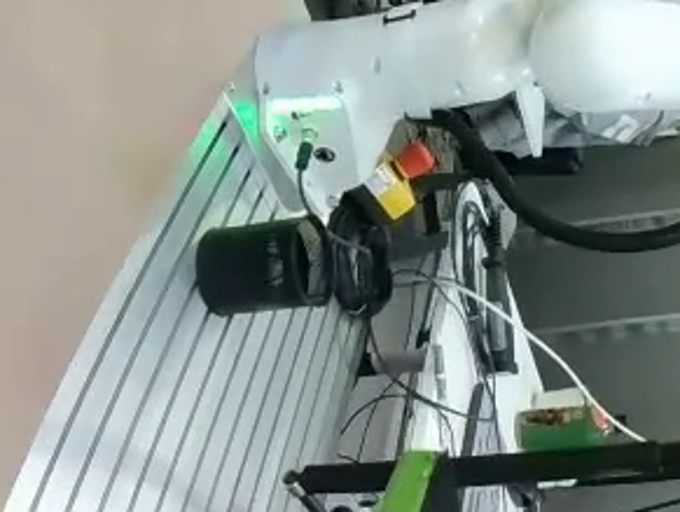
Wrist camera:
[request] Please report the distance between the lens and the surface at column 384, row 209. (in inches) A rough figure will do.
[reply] 39
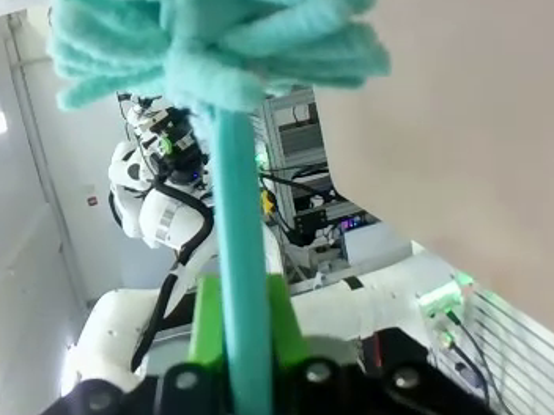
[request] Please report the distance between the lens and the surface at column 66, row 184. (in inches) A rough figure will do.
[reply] 225
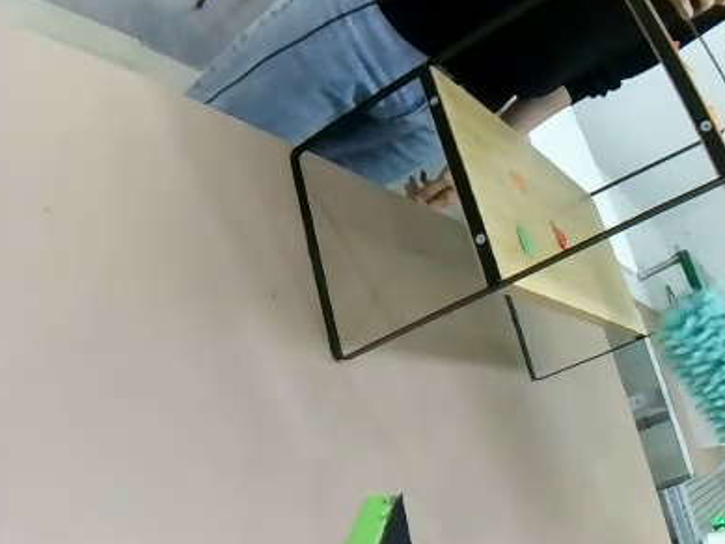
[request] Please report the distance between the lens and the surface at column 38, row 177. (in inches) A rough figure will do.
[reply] 15
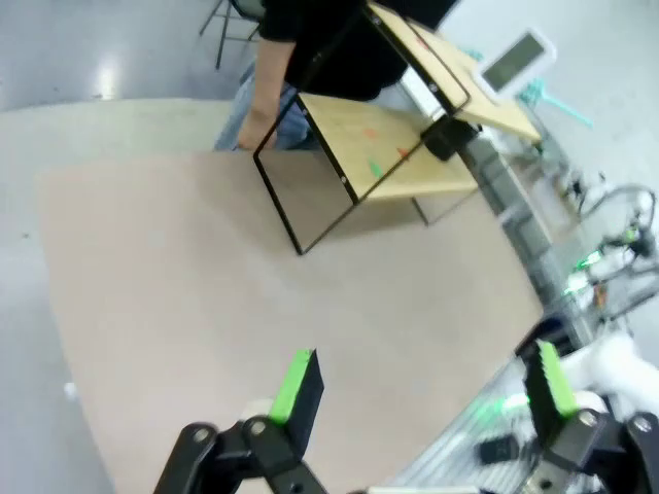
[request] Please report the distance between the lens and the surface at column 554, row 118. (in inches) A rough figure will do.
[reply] 108
